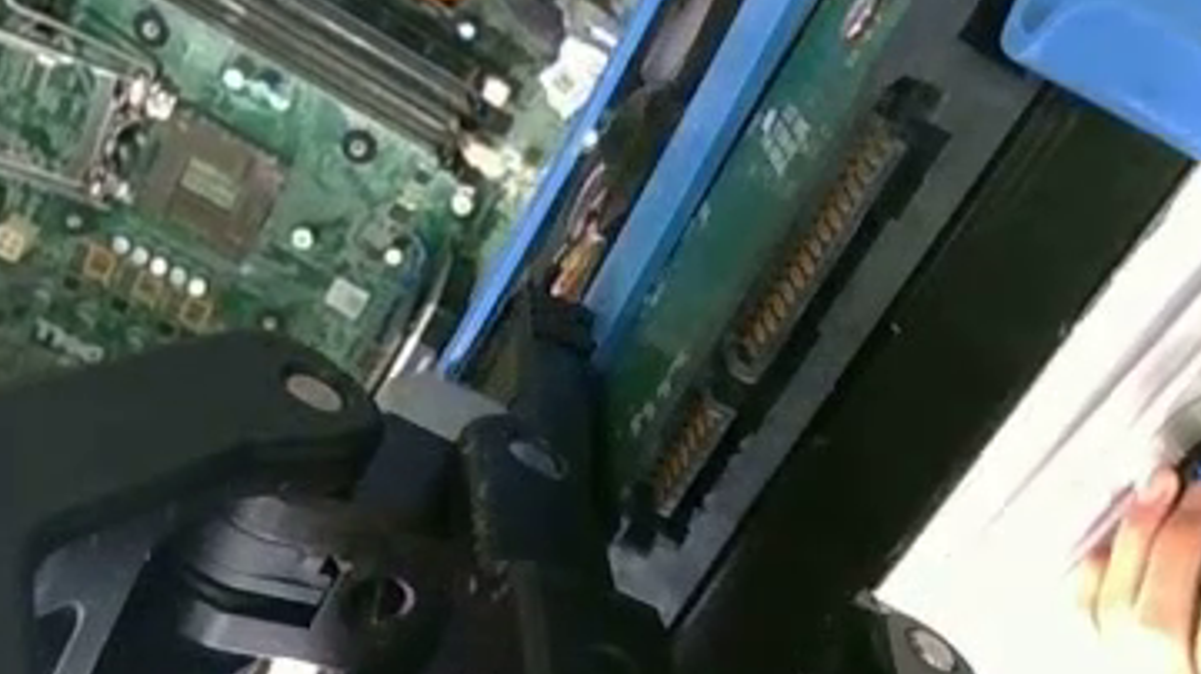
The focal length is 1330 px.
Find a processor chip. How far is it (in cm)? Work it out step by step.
Pixel: (211, 181)
Endpoints: (153, 155), (269, 213)
Size in the image = √((269 − 153)² + (213 − 155)²) = 130 px
Real size ≈ 4.3 cm
Distance from the camera = focal length × real size ÷ size in the image = 1330 × 4.3 ÷ 130 = 44.0 cm
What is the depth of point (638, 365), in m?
0.138
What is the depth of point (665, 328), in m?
0.136
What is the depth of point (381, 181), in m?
0.446
